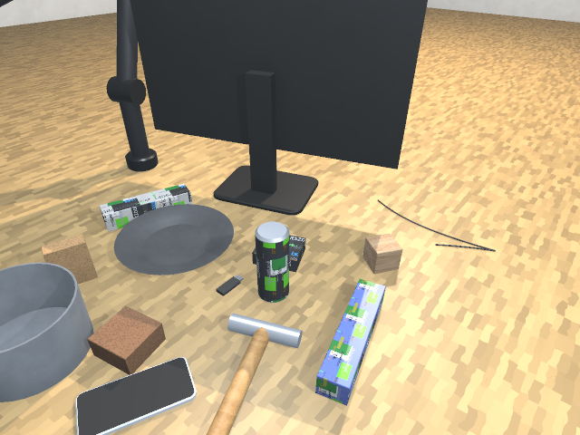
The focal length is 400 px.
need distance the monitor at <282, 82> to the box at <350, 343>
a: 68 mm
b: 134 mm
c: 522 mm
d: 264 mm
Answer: c
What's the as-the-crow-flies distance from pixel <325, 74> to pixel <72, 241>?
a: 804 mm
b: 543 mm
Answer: b
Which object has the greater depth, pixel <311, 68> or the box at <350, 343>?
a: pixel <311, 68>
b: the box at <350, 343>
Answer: a
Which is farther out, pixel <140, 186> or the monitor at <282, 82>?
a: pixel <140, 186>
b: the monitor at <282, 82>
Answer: a
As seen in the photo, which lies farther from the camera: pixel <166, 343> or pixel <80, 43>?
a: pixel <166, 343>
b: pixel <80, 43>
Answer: b
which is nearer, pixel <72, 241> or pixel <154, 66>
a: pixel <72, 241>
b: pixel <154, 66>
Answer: a
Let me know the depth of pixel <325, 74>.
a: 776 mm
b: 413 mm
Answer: a
